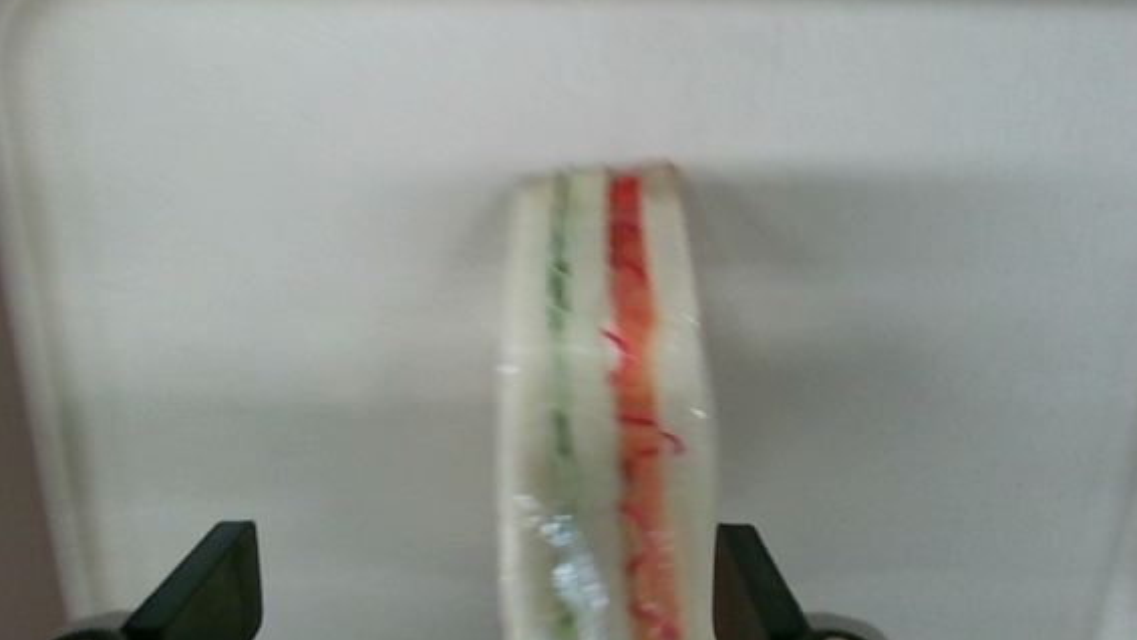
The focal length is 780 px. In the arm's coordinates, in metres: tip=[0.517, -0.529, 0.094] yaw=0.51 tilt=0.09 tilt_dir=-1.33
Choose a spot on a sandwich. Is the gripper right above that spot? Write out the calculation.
Sandwich: at (606, 477)
Spot straight below the gripper: (501, 480)
Gap right in the image ≈ 0.025 m
Gap up in the image ≈ 0.002 m
Image right, in the arm's axes = (cos(yaw), sin(yaw)) = (cos(0.51), sin(0.51)) = (0.873, 0.488)
Image up, in the arm's axes = (-sin(yaw), cos(yaw)) = (-0.488, 0.873)
Move = gap right × image right + gap up × image up = 0.025 × (0.873, 0.488) + 0.002 × (-0.488, 0.873) = (0.021, 0.014) m
New position = tip + move = (0.517, -0.529) + (0.021, 0.014) = (0.538, -0.515) m
Length of the move = √(0.021² + 0.014²) = 0.025 m
Lined up (within 0.02 m)? 0.025 ≥ 0.02, so no
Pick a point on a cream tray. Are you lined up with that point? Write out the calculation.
Cream tray: at (266, 194)
Spot straight below the gripper: (501, 480)
Gap right in the image ≈ -0.076 m
Gap up in the image ≈ 0.059 m
Image right, in the arm's axes = (cos(yaw), sin(yaw)) = (cos(0.51), sin(0.51)) = (0.873, 0.488)
Image up, in the arm's axes = (-sin(yaw), cos(yaw)) = (-0.488, 0.873)
Move = gap right × image right + gap up × image up = -0.076 × (0.873, 0.488) + 0.059 × (-0.488, 0.873) = (-0.095, 0.014) m
New position = tip + move = (0.517, -0.529) + (-0.095, 0.014) = (0.422, -0.515) m
Length of the move = √((-0.095)² + 0.014²) = 0.096 m
Lined up (within 0.02 m)? 0.096 ≥ 0.02, so no
